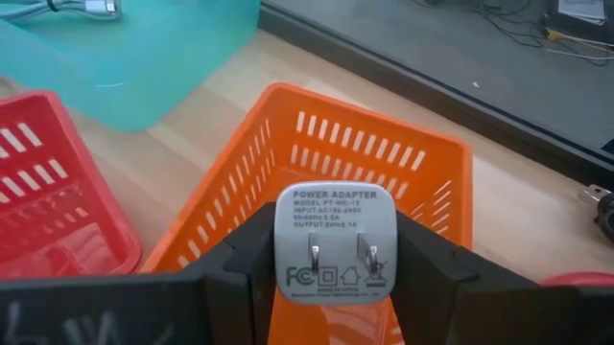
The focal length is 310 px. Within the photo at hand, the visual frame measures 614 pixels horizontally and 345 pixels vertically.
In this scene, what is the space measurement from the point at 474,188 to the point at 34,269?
26.7cm

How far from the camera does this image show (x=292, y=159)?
0.664 ft

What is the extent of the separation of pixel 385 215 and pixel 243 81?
211mm

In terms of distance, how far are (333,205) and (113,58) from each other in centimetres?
16.5

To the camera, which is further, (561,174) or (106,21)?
(106,21)

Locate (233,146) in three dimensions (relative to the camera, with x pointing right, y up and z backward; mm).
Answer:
(-34, 12, -143)

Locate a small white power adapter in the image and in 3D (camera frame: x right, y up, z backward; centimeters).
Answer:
(335, 242), at (0.7, -1.8, -8.1)

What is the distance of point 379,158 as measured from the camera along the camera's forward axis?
0.610 ft

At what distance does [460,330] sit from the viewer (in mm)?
60

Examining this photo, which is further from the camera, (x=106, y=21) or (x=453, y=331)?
(x=106, y=21)

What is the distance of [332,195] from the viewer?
0.08 meters

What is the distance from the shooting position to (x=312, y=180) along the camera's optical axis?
8.00 inches

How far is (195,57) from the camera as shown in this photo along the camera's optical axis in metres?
0.23

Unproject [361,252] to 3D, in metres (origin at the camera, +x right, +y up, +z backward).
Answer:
(0.014, -0.021, -0.080)

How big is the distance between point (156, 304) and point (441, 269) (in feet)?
0.18

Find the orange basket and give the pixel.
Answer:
[384,158]

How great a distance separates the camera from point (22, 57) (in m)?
0.20

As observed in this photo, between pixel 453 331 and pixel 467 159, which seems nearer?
pixel 453 331

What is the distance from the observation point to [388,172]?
7.43 inches
